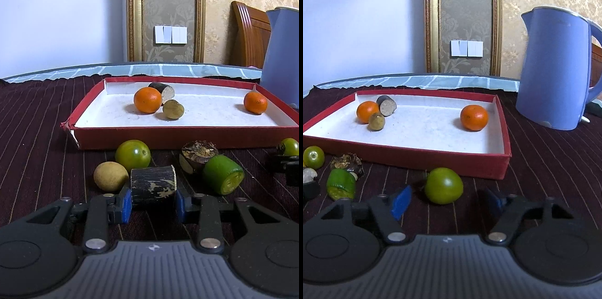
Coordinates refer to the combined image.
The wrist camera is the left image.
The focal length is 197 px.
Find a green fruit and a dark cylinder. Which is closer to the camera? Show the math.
Green fruit: pixel (132, 153), depth ≈ 17.9 cm
Dark cylinder: pixel (152, 185), depth ≈ 13.7 cm
Compare the depths: 13.7 < 17.9
Closer: dark cylinder
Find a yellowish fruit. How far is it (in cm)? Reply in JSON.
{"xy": [110, 176], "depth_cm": 16.0}
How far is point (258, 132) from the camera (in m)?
0.209
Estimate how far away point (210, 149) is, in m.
0.191
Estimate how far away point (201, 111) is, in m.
0.310
